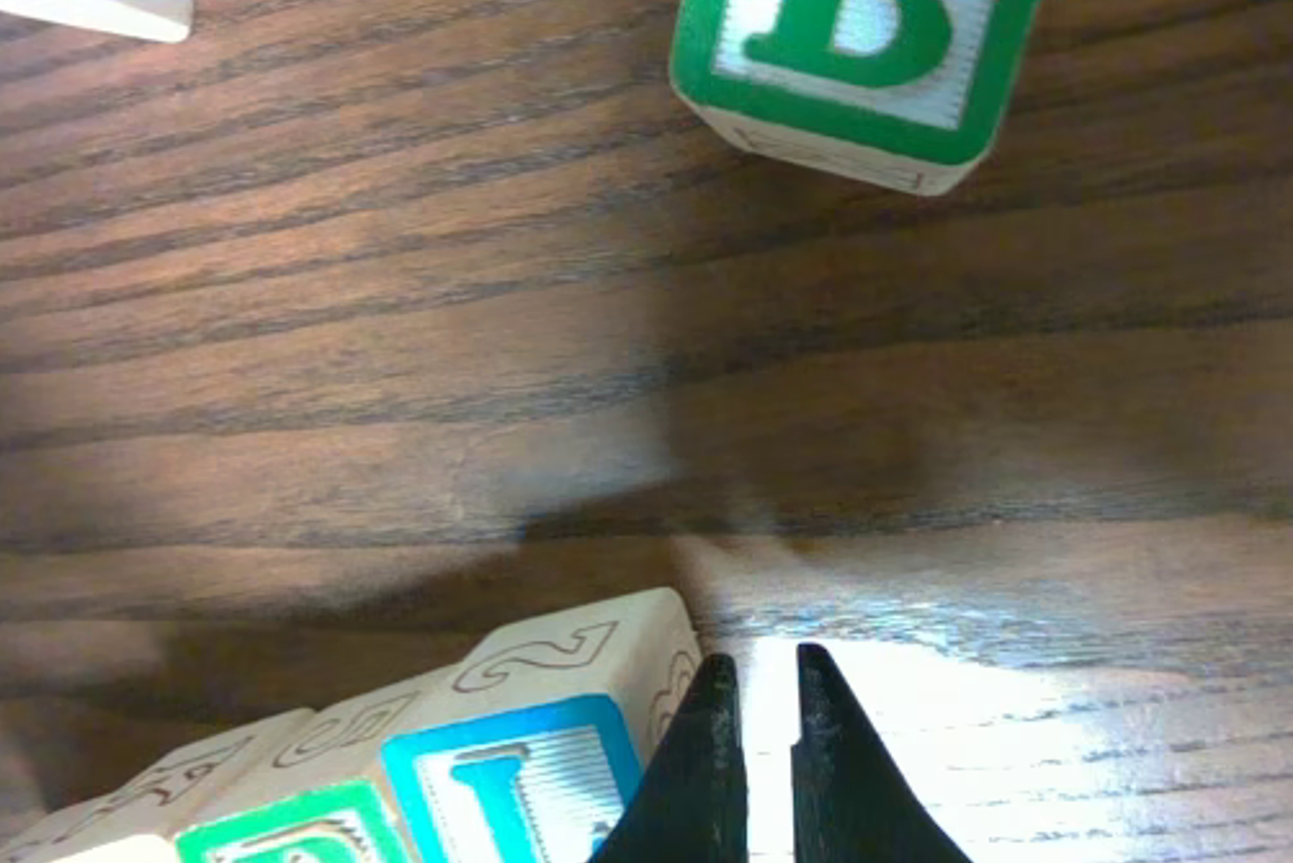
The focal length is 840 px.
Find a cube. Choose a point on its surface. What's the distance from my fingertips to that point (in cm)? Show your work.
Where the fingertips would meet: at (742, 728), depth ≈ 9.5 cm
Cube: at (846, 60), depth ≈ 7.4 cm
Forward = object depth - fingertip depth = 7.4 - 9.5 = -2.1 cm
Right of the fingertips ≈ 0.9 cm
Down from the fingertips ≈ -6.7 cm
Total distance = √(forward² + right² + down²) = √((-2.1)² + 0.9² + (-6.7)²) = 7.1 cm
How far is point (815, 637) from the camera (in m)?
0.116
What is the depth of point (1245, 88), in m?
0.096
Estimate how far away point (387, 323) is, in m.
0.117
